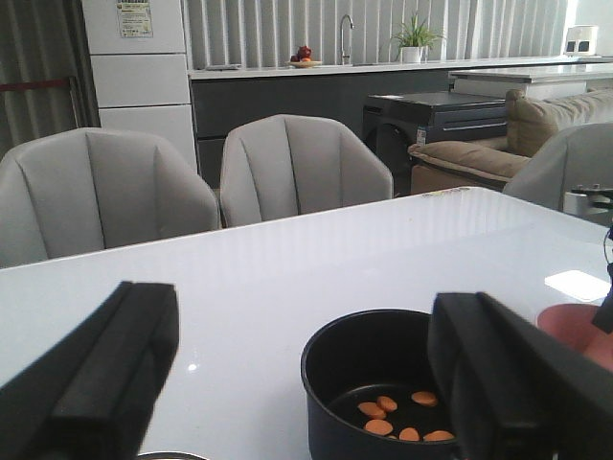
So how far away from us is point x=196, y=267 in this picture? [centimeters] Digits only.
Answer: 76
Point x=424, y=111 vs point x=301, y=419: is the first one nearer the camera? Reply YES or NO.
Answer: NO
What's the depth of point x=237, y=230 in this frame? [centimeters] Digits only.
Answer: 92
Can you see whether point x=285, y=228 or point x=381, y=409 is farther from the camera?
Answer: point x=285, y=228
What's the camera's distance to point x=533, y=186? [centimeters] Digits only.
Answer: 108
